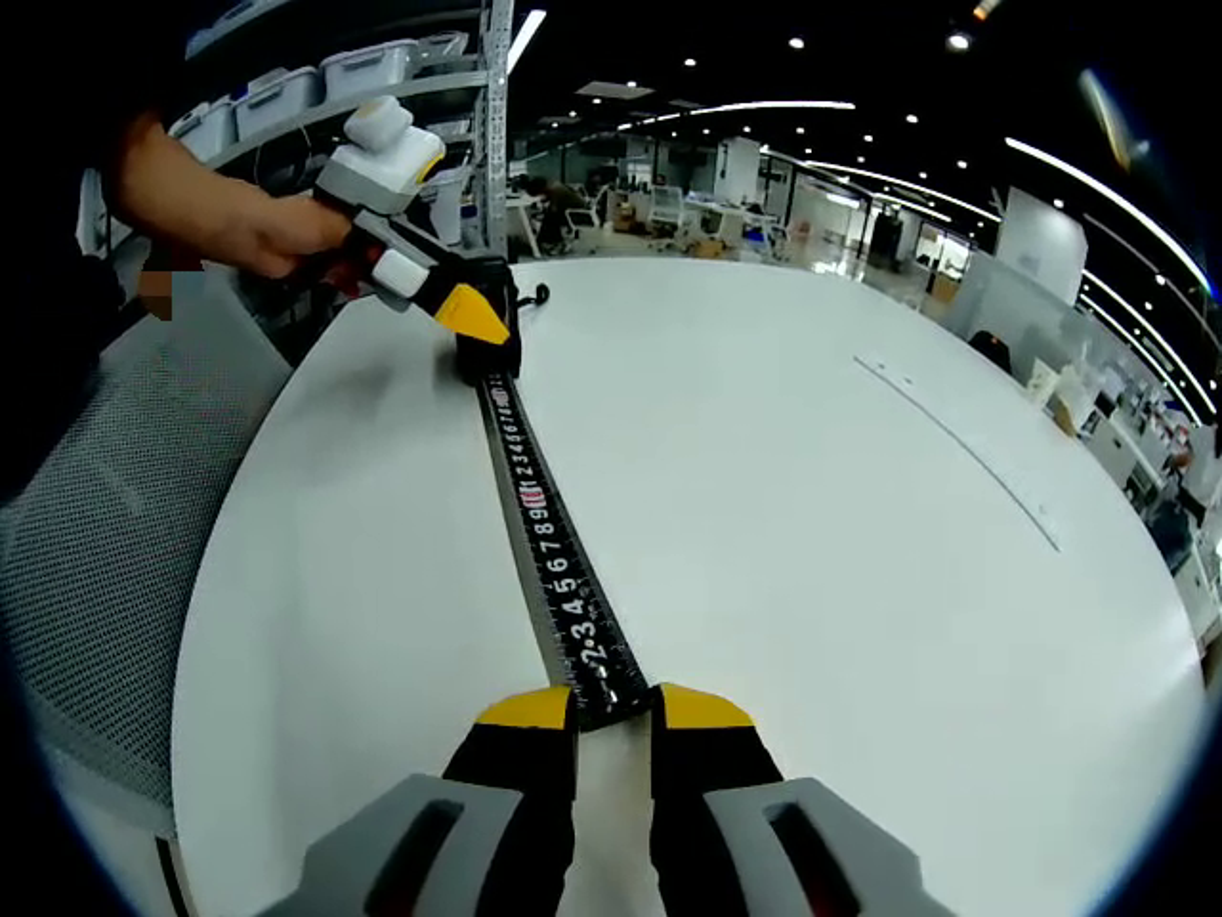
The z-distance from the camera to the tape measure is 13 centimeters.
